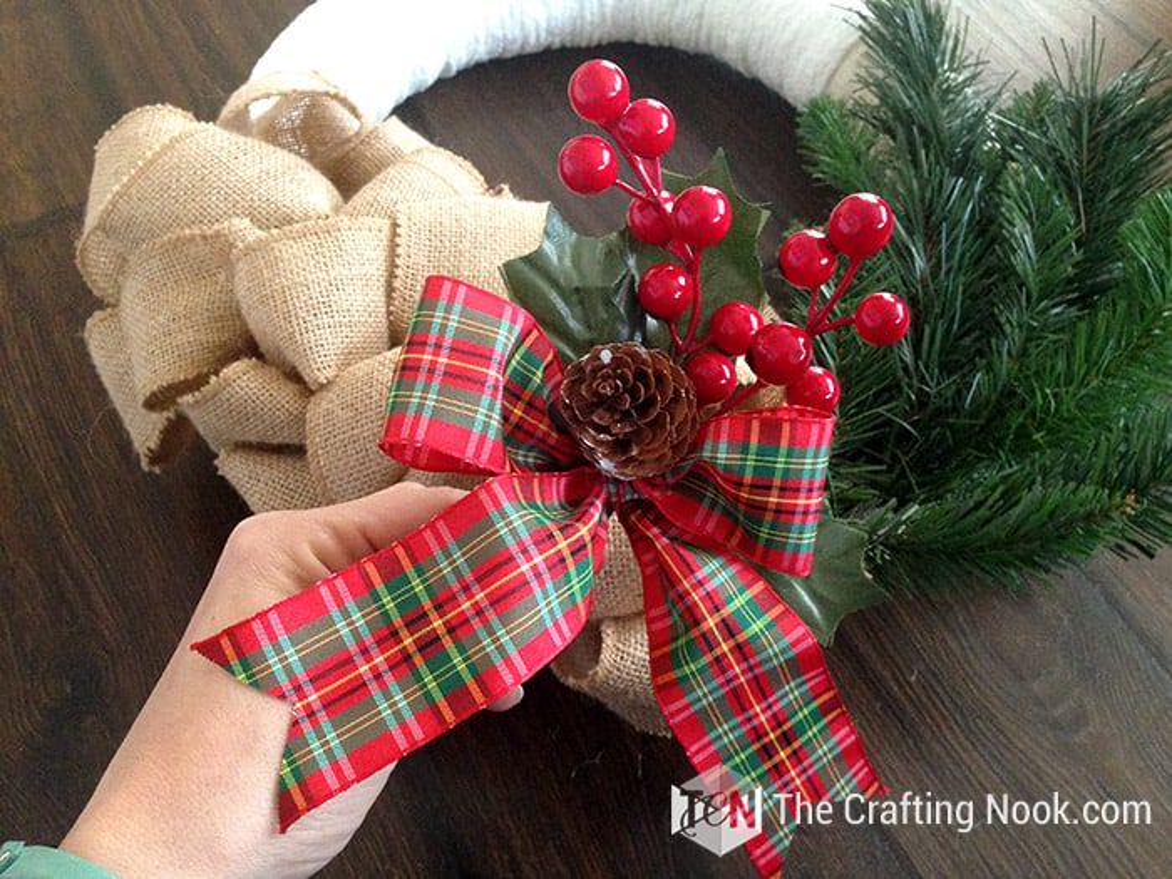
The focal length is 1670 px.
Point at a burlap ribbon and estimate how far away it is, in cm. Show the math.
Pixel: (303, 307)
Endpoints: (128, 116), (665, 729)
Size in pixels = √((665 - 128)² + (729 - 116)²) = 815 px
Real size ≈ 24.6 cm
Depth = focal length × real size / size in pixels = 1670 × 24.6 / 815 = 50.4 cm
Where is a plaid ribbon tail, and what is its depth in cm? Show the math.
Pixel: (421, 628)
Endpoints: (280, 772), (605, 501)
Size in pixels = √((605 - 280)² + (772 - 501)²) = 423 px
Real size ≈ 9.9 cm
Depth = focal length × real size / size in pixels = 1670 × 9.9 / 423 = 39.1 cm
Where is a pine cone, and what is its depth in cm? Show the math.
Pixel: (630, 409)
Endpoints: (571, 364), (683, 456)
Size in pixels = √((683 - 571)² + (456 - 364)²) = 145 px
Real size ≈ 3.3 cm
Depth = focal length × real size / size in pixels = 1670 × 3.3 / 145 = 38.0 cm
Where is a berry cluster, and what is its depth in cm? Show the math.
Pixel: (705, 230)
Endpoints: (568, 89), (836, 380)
Size in pixels = √((836 - 568)² + (380 - 89)²) = 396 px
Real size ≈ 9.1 cm
Depth = focal length × real size / size in pixels = 1670 × 9.1 / 396 = 38.4 cm
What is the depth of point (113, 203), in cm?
52.5
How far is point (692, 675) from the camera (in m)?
0.418
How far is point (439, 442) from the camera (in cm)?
37.8
